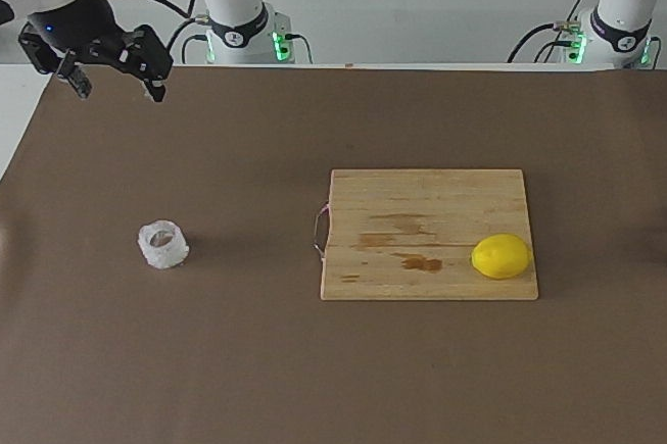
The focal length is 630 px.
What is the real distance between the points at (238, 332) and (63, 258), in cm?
31.9
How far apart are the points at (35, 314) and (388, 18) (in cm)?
132.0
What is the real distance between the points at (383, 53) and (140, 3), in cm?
147.2
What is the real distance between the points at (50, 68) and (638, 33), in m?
1.07
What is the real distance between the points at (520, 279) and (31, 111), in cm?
94.7
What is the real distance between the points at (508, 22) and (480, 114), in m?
0.87
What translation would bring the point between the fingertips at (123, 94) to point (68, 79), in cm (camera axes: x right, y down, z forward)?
-4.6, -1.3, -3.3
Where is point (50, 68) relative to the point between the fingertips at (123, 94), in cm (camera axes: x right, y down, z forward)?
-6.3, -2.3, -4.0
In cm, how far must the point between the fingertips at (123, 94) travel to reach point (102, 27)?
13.0
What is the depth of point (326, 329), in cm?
92.7
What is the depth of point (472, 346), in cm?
91.3
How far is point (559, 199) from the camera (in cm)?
107.1
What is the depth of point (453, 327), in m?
0.93
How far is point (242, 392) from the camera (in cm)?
87.1
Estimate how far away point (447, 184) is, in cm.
106.7
